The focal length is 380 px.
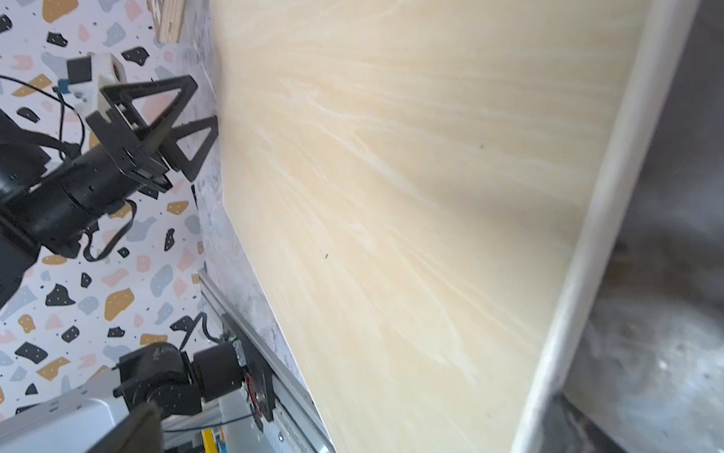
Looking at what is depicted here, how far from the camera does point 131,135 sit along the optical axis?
1.102 ft

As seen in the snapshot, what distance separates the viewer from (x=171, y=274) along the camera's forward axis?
2.528 ft

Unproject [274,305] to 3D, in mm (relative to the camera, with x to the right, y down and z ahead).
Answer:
(-83, 68, 366)

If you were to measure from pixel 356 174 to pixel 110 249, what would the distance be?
26.86 inches

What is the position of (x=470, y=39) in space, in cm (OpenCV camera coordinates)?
(3.5, -5.7, 12.4)

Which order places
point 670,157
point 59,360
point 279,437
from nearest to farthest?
1. point 670,157
2. point 279,437
3. point 59,360

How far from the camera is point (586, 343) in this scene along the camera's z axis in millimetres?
135

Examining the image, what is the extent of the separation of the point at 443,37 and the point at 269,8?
0.602 ft

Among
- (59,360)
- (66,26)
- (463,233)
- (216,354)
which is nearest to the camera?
(463,233)

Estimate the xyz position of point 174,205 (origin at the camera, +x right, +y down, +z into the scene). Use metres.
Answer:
(-0.373, -0.041, 0.751)

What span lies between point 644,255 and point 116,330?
0.849m

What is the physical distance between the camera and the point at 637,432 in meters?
0.129

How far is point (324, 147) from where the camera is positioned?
0.222m

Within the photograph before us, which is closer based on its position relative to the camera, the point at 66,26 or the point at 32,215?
the point at 32,215

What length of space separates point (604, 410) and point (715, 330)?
1.81 inches

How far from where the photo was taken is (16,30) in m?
0.591

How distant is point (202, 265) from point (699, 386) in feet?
2.656

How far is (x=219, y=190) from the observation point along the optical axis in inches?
20.94

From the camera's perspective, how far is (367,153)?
185 mm

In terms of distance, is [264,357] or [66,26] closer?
[264,357]

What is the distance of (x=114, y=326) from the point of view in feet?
2.402

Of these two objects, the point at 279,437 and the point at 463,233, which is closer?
the point at 463,233

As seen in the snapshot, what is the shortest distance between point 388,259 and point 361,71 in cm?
8.4
